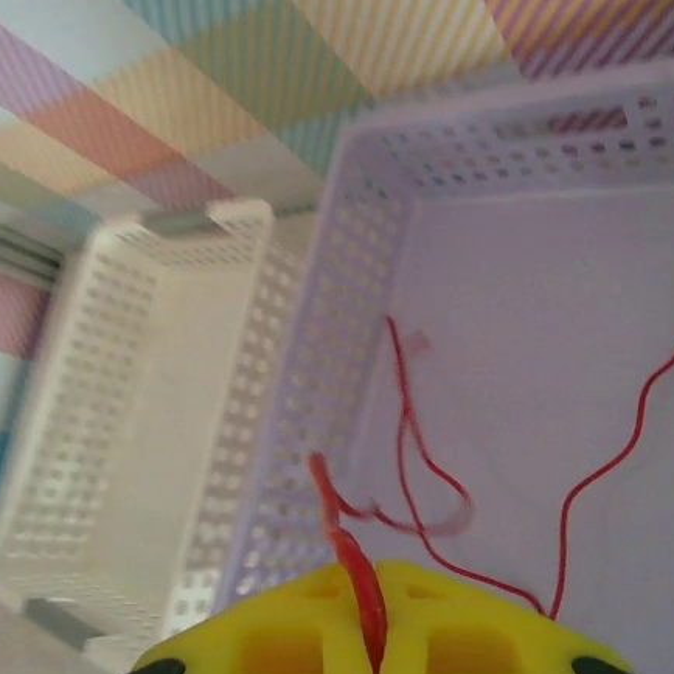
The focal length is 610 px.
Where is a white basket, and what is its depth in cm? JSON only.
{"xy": [143, 413], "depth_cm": 52.5}
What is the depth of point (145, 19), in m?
0.334
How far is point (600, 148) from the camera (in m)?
0.320
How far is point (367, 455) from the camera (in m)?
0.384
